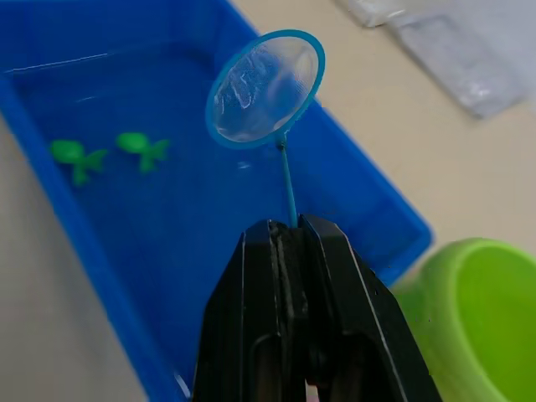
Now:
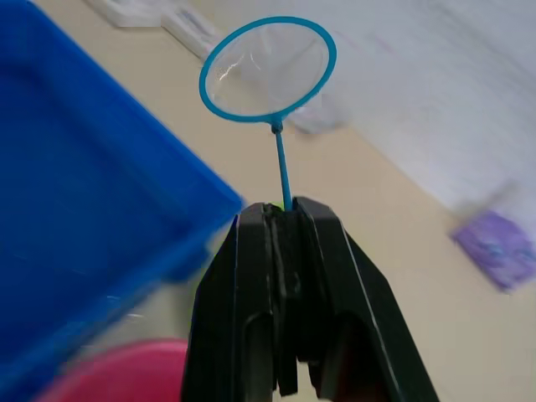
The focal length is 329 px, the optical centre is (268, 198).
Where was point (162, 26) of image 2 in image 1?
out of view
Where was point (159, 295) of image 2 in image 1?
hidden
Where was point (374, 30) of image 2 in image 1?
out of view
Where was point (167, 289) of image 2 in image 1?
hidden
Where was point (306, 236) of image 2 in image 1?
on the gripper
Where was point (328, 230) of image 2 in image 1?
on the gripper
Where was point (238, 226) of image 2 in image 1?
on the gripper
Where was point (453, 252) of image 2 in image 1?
out of view
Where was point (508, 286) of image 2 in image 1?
out of view
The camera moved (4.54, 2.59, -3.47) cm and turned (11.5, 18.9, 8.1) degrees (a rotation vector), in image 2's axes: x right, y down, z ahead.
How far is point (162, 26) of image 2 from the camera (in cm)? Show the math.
Same point in image 1: out of view, so can't triangulate
Depth by eye ≈ 57.7 cm
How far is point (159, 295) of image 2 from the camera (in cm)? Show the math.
Same point in image 1: hidden, so can't triangulate
Depth by eye ≈ 23.7 cm
